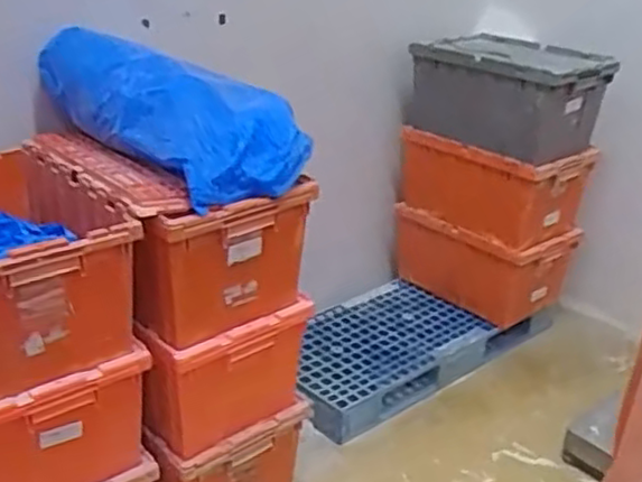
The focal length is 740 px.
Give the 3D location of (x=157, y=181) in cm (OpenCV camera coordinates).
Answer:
(-37.3, -13.6, 170.4)

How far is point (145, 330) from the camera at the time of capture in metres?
1.725

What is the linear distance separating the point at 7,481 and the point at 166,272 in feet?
1.806

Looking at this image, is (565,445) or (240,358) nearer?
(240,358)

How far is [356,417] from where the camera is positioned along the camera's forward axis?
245.1cm

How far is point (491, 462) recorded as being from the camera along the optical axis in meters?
2.413

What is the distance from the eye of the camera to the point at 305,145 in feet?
5.909

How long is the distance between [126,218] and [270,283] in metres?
0.430

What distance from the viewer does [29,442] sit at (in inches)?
60.63

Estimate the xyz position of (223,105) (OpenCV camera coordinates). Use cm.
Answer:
(-21.9, -30.2, 169.4)

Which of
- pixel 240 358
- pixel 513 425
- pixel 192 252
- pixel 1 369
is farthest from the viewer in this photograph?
pixel 513 425

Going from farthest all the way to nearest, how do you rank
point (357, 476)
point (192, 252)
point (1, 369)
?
point (357, 476)
point (192, 252)
point (1, 369)

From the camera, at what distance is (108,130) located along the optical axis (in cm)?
181.3

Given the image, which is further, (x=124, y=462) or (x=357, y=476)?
(x=357, y=476)

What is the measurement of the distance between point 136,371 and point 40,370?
211 millimetres

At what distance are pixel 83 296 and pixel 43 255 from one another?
13.1 centimetres

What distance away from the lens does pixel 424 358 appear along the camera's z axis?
2.761m

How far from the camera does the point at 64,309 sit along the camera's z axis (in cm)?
147.9

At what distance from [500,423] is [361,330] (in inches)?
25.22

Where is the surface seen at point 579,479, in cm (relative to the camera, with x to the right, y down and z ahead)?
(79.9, 73.5, 226.5)

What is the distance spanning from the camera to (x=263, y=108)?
1.746m

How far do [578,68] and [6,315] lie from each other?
216.5 cm

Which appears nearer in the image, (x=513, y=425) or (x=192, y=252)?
(x=192, y=252)
